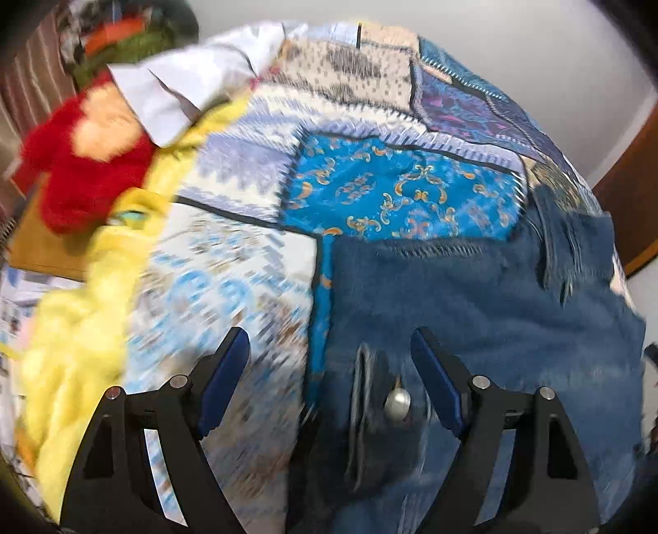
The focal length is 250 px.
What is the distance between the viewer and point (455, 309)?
0.607 ft

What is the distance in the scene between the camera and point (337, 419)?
14.6 centimetres

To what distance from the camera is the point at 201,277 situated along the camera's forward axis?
0.456 ft

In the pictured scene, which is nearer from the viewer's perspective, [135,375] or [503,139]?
[135,375]

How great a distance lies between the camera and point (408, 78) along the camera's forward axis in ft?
1.130

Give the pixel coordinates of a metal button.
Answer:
(397, 398)

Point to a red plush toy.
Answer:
(82, 164)

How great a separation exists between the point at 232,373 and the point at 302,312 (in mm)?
85

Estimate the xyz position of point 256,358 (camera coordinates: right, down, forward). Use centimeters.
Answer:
(-4.3, 5.5, 13.5)

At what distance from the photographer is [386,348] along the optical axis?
17.2 centimetres

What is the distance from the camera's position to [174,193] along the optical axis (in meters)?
0.158

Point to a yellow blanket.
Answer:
(74, 328)

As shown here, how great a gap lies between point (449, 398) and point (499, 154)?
288 mm

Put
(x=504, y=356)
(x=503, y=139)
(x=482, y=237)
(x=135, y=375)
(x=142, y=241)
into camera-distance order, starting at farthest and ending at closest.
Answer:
(x=503, y=139) > (x=482, y=237) > (x=504, y=356) > (x=142, y=241) > (x=135, y=375)

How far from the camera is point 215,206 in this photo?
172mm

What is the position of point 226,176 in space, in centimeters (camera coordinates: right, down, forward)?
(-8.3, -7.1, 18.3)

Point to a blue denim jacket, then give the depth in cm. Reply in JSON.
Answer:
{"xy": [472, 304], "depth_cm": 18.6}

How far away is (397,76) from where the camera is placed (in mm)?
344

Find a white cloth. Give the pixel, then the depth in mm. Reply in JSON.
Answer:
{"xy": [193, 82], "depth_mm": 255}

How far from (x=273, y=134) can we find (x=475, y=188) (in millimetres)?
210

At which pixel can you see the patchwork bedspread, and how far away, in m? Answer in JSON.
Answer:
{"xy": [391, 192], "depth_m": 0.226}

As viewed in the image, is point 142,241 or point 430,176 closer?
point 142,241

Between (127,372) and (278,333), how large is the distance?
3.80 inches
